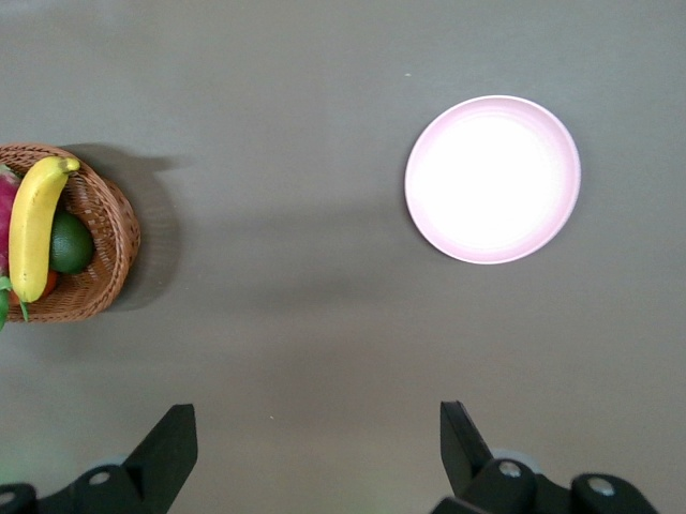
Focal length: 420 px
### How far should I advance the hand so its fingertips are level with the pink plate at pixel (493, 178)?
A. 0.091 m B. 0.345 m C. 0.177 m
B. 0.345 m

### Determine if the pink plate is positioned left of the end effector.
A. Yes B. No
B. No

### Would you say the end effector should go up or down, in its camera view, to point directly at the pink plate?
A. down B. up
B. up

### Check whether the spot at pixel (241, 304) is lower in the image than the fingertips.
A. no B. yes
A. no

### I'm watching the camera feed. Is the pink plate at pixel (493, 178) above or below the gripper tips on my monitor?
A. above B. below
A. above

